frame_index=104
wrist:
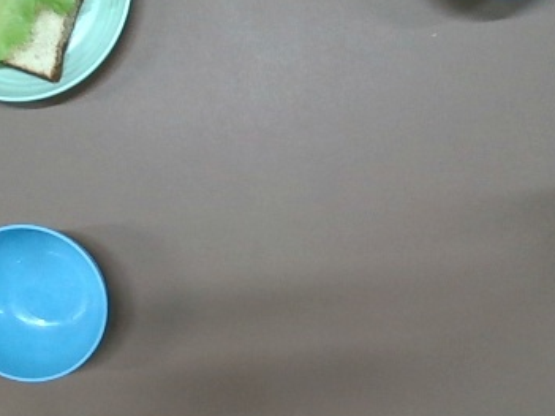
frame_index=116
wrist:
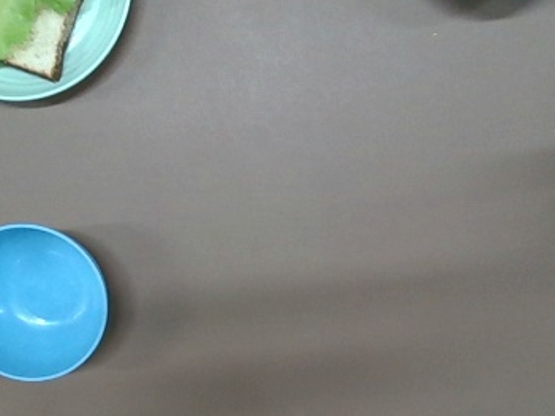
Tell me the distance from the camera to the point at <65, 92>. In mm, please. Estimated at 533 millimeters.
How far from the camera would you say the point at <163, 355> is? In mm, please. Close to 554 millimeters.
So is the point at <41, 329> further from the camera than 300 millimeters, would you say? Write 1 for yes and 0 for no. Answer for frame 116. 1
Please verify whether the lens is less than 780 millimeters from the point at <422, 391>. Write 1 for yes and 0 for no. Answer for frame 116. 1
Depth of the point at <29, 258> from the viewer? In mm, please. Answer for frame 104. The camera is 524 millimeters from the point at <29, 258>.
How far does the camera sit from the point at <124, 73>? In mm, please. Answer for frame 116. Looks like 533 millimeters.
